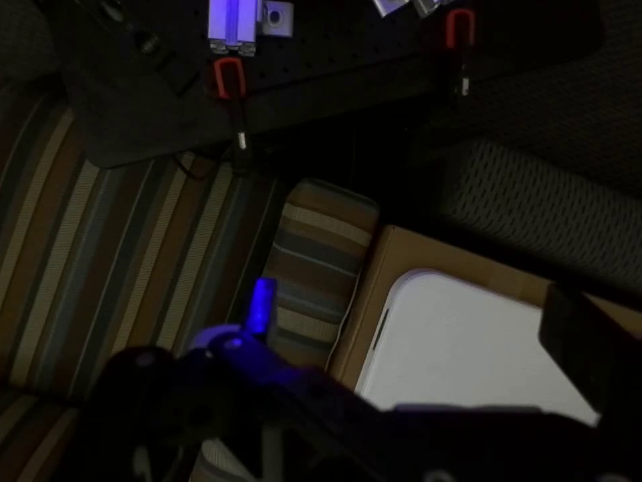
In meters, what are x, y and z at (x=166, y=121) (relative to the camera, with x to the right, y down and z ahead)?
(-0.181, -0.140, 0.577)

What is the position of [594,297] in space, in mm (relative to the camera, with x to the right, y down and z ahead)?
(404, 84, 722)

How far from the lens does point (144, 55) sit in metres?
0.570

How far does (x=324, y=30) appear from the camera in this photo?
1.953ft

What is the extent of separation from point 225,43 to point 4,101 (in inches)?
18.36

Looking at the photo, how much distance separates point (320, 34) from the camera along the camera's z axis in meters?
0.595

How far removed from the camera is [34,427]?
74.7 cm

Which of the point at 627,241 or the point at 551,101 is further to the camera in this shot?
the point at 551,101

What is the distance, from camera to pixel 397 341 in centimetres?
62.8

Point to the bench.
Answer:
(463, 341)

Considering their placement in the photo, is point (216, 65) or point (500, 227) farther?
point (500, 227)

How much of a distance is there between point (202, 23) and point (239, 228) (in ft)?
1.154

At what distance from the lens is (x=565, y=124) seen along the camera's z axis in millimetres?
883

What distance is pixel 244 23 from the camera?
1.833ft

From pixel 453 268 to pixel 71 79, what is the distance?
52.5 centimetres

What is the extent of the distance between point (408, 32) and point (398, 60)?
36mm

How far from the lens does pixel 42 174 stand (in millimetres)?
794
